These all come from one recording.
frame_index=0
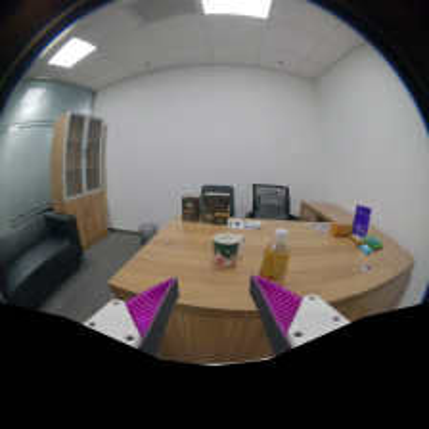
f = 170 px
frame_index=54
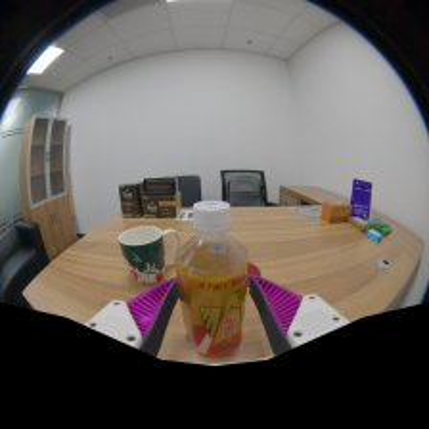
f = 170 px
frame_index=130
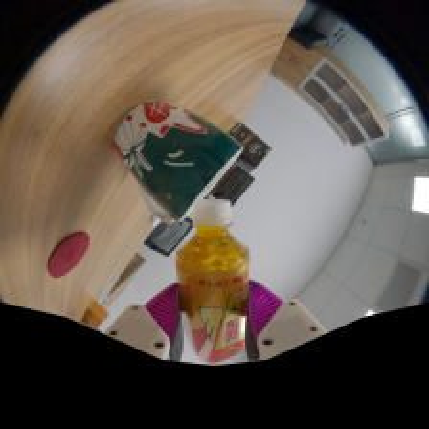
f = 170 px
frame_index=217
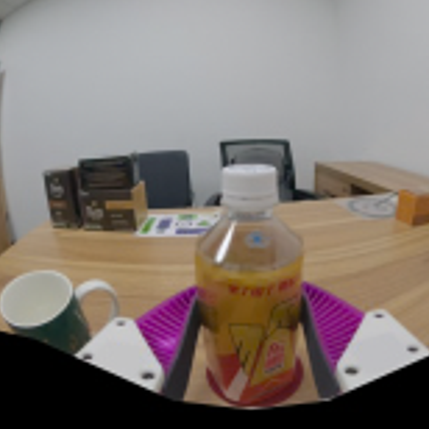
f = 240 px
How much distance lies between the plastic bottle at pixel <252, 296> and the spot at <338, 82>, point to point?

211.3 centimeters.

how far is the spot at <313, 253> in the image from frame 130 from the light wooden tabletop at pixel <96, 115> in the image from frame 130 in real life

232.8 centimeters.

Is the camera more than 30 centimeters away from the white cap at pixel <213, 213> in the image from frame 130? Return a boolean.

False

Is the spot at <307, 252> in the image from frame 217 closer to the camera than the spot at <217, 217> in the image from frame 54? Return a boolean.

False

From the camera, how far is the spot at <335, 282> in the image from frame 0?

40.8 centimeters.

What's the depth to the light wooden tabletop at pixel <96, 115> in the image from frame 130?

8.1 centimeters.

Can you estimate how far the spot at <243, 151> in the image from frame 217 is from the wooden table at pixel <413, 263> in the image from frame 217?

117.6 centimeters.

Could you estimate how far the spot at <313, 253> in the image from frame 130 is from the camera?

187.4 centimeters.

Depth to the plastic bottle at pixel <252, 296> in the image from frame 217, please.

10.6 centimeters.

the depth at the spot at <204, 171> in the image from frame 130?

10.0 centimeters.

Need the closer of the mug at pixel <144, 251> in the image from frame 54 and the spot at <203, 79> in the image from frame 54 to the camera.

The mug at pixel <144, 251> in the image from frame 54.

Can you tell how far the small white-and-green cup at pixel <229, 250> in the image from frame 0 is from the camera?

51.2 centimeters.

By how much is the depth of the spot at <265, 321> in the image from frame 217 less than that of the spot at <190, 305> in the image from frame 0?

25.5 centimeters.

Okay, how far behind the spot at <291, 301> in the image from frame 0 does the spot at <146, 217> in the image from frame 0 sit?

221.6 centimeters.

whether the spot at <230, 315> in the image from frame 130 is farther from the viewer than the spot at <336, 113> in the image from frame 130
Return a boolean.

False

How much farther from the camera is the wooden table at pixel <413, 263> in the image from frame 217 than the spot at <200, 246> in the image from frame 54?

18.2 centimeters.

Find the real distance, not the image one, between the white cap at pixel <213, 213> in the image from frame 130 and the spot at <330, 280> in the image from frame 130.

238.9 centimeters.

